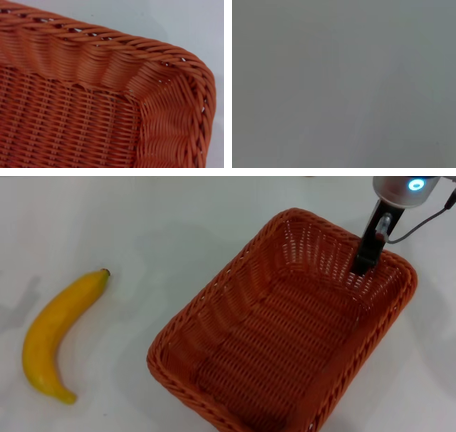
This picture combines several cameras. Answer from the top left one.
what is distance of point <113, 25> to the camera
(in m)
0.242 m.
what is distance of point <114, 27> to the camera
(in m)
0.242 m.
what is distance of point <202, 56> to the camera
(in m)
0.255 m.
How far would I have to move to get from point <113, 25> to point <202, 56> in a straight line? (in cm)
roughly 11.2 cm
